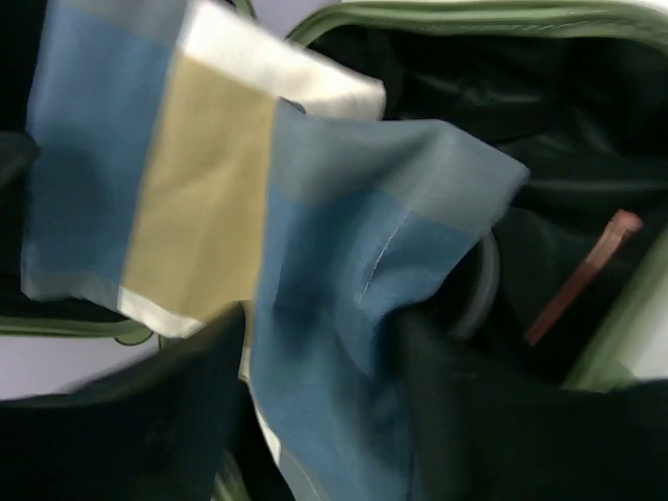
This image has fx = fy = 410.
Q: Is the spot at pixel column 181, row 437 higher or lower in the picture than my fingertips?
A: lower
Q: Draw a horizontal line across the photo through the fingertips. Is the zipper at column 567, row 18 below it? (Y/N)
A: N
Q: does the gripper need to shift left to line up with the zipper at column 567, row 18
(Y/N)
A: N
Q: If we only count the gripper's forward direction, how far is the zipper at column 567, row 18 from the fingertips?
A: approximately 201 mm
